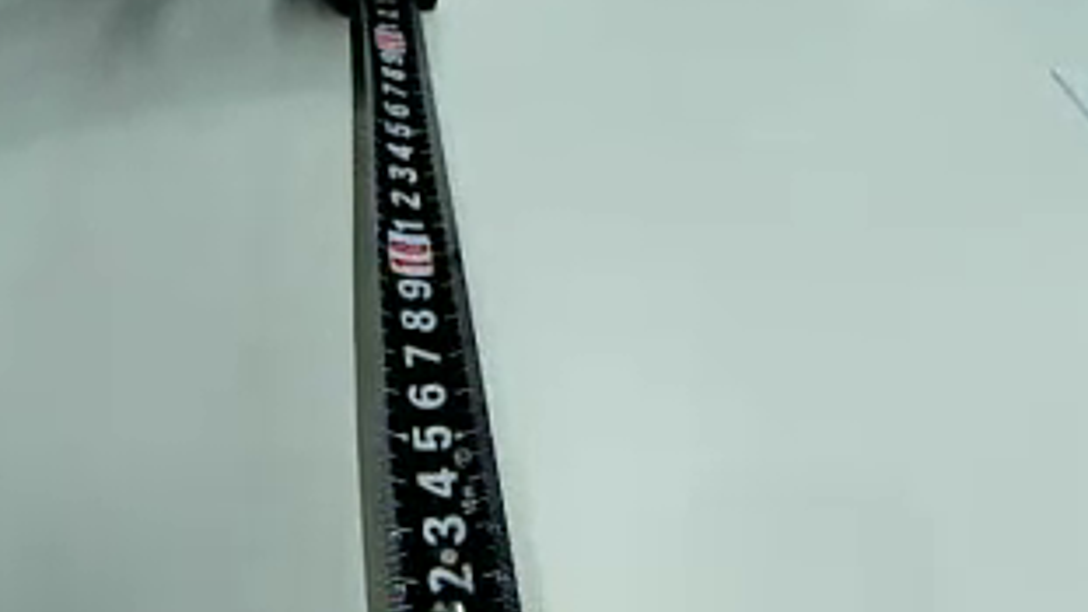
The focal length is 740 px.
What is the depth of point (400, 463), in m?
0.14
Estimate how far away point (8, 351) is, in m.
0.17
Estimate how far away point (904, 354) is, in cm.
17.8
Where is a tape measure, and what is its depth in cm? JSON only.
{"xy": [435, 477], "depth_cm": 13.9}
